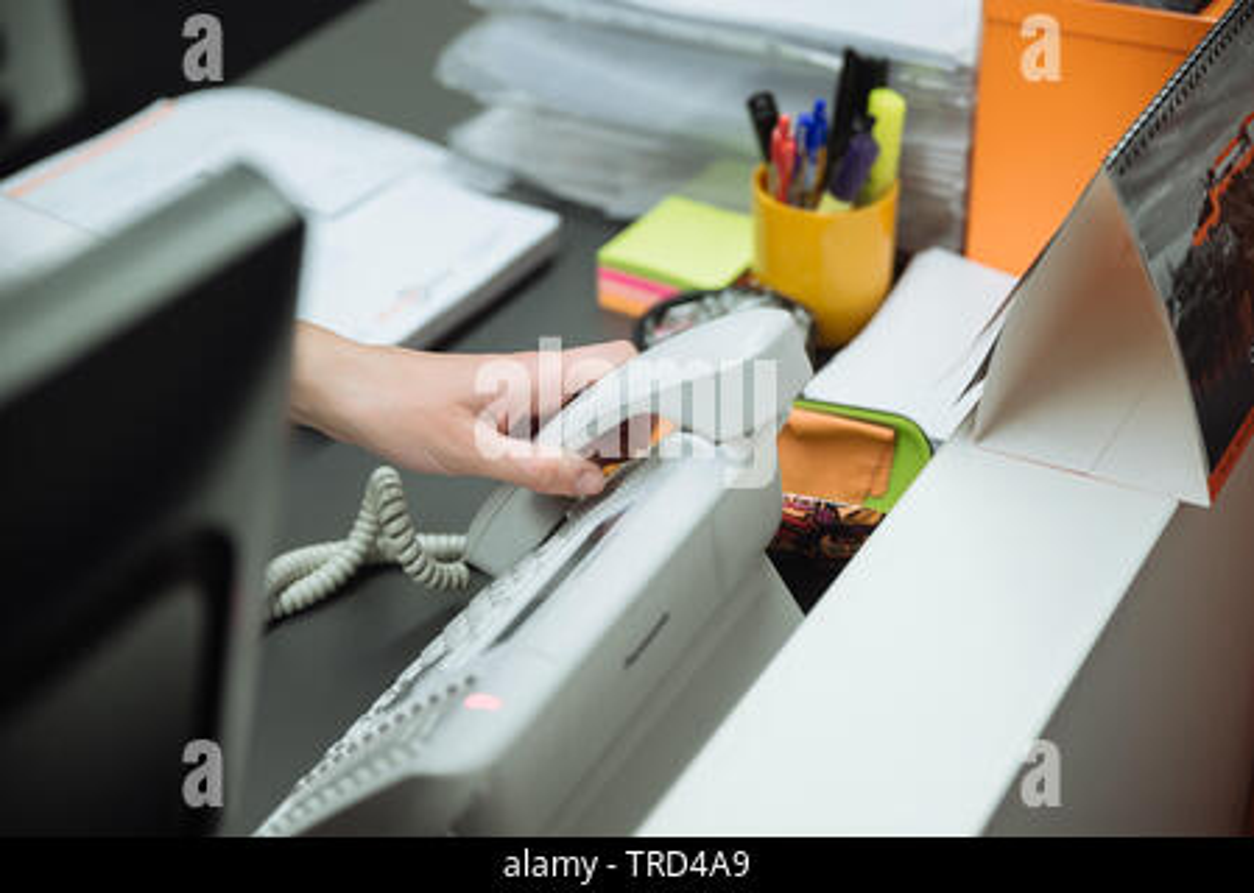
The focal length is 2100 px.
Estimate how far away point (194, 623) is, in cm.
64.9
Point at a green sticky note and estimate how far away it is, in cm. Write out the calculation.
Pixel: (682, 244)
Edges: (599, 252), (752, 241)
Size in the image = √((752 - 599)² + (252 - 241)²) = 153 px
True size ≈ 8.9 cm
Depth = focal length · true size / size in the image = 2100 · 8.9 / 153 = 122.2 cm
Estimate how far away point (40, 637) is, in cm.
60.8
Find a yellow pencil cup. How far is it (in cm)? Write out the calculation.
Pixel: (828, 258)
Edges: (755, 207), (883, 297)
Size in the image = √((883 - 755)² + (297 - 207)²) = 156 px
True size ≈ 8.4 cm
Depth = focal length · true size / size in the image = 2100 · 8.4 / 156 = 113.1 cm
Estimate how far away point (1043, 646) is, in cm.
82.5
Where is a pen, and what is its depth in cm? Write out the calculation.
Pixel: (842, 110)
Edges: (828, 179), (853, 51)
Size in the image = √((853 - 828)² + (179 - 51)²) = 130 px
True size ≈ 6.9 cm
Depth = focal length · true size / size in the image = 2100 · 6.9 / 130 = 111.5 cm
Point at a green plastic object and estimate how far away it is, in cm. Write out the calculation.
Pixel: (903, 450)
Edges: (797, 400), (917, 475)
Size in the image = √((917 - 797)² + (475 - 400)²) = 142 px
True size ≈ 6.9 cm
Depth = focal length · true size / size in the image = 2100 · 6.9 / 142 = 102.0 cm
